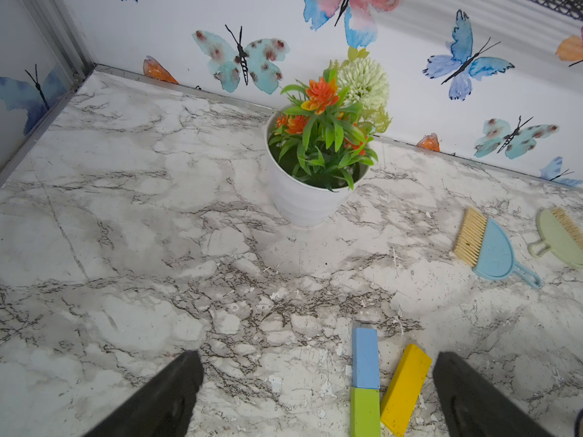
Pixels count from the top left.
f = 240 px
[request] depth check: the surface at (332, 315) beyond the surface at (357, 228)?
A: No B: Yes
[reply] A
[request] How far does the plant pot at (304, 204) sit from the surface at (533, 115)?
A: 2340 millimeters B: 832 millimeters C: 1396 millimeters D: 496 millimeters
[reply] D
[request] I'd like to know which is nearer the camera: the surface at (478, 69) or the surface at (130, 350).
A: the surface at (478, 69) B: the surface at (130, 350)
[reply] B
